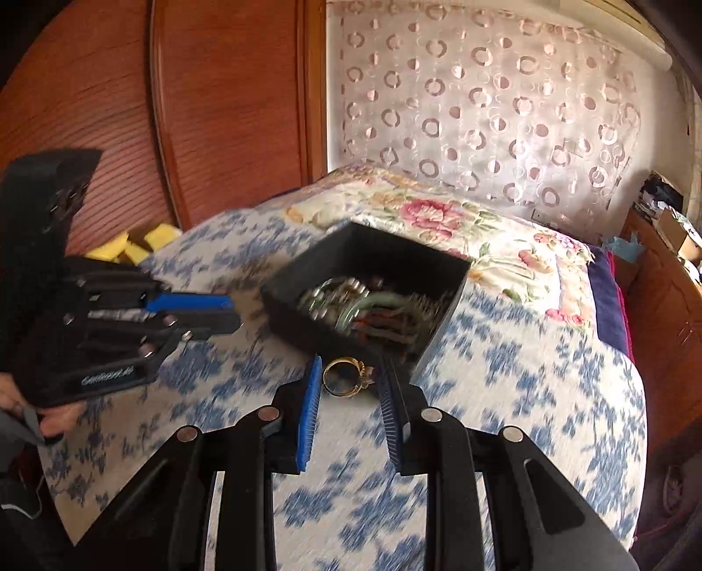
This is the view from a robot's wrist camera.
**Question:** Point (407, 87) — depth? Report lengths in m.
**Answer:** 1.489 m

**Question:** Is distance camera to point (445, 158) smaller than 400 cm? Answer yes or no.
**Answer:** yes

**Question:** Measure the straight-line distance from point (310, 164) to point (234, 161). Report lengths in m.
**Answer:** 0.496 m

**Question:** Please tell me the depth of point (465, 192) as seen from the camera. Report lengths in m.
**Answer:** 1.785 m

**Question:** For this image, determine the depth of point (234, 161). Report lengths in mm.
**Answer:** 898 mm

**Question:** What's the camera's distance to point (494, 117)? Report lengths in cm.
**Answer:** 132.8 cm

